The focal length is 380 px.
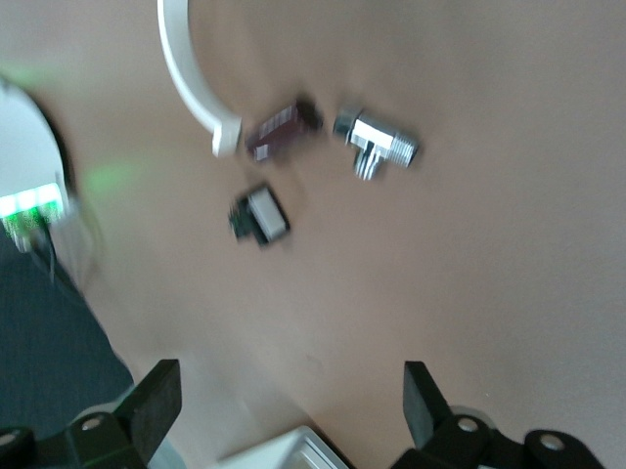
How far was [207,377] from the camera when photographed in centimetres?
56.9

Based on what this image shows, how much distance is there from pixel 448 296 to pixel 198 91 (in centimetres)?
27.0

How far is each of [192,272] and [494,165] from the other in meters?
0.36

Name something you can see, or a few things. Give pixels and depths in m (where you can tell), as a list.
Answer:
- white cable (186, 74)
- chrome fitting (378, 146): 0.255 m

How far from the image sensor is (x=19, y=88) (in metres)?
0.50

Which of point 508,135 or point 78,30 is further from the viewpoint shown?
point 78,30

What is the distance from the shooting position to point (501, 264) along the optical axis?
0.863 feet

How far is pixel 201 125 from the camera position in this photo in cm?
35.6

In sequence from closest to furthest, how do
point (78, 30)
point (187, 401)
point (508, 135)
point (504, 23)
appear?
1. point (504, 23)
2. point (508, 135)
3. point (78, 30)
4. point (187, 401)

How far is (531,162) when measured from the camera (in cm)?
22.7

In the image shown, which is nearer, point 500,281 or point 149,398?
point 149,398

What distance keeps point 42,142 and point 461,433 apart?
0.58 m

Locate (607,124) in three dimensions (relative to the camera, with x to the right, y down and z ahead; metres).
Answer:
(0.156, -0.061, 0.201)

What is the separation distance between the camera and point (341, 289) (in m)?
0.35

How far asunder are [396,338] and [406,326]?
0.02 meters

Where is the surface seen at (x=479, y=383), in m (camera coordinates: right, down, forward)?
(0.137, 0.122, 0.316)

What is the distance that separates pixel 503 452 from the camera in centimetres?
9.9

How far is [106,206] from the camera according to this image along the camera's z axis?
20.13 inches
